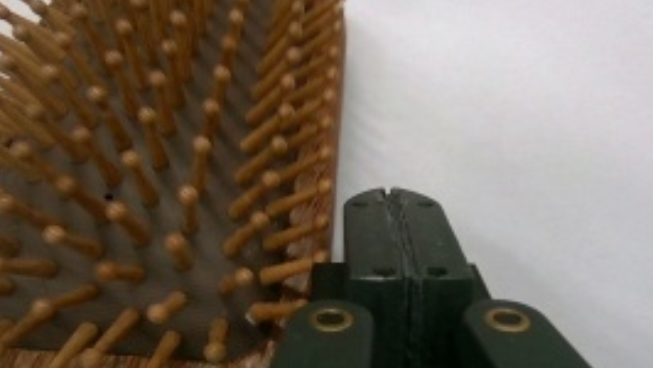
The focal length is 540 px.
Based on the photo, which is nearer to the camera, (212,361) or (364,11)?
(212,361)

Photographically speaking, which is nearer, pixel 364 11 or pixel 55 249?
pixel 55 249

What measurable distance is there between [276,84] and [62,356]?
70mm

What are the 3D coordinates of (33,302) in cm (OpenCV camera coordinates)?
(-4.9, 2.0, 9.0)

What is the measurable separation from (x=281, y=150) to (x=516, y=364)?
64 millimetres

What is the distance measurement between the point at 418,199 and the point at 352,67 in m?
0.075

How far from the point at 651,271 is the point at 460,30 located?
93mm

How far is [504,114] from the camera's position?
0.508 feet

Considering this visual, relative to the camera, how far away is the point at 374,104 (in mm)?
155

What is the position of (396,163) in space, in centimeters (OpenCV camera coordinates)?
(1.9, -0.6, 14.4)

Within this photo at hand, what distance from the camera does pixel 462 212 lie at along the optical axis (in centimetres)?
13.6

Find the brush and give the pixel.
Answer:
[128,175]

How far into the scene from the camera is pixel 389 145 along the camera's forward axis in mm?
147

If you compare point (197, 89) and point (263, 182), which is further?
point (197, 89)

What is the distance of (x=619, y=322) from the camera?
4.75 inches

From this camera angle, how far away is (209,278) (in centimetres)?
9.4

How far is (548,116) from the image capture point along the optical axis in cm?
15.5

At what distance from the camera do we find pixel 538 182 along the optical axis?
142 mm
